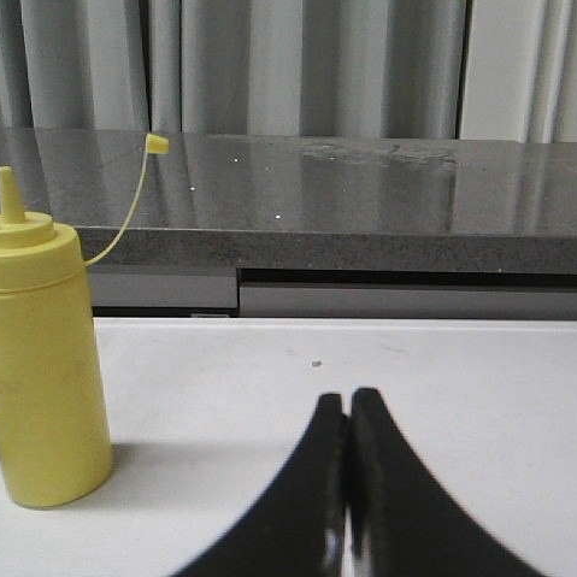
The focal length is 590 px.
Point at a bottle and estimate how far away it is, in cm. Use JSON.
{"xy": [29, 305], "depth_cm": 31.5}
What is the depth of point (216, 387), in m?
0.488
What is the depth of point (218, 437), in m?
0.428
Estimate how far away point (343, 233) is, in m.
0.573
